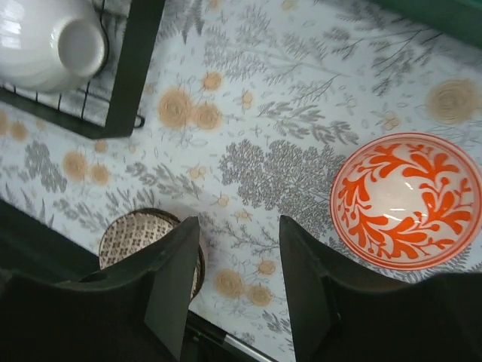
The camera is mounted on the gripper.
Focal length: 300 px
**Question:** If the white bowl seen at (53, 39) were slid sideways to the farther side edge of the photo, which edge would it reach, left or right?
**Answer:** right

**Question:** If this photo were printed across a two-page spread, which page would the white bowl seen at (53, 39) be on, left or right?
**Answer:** left

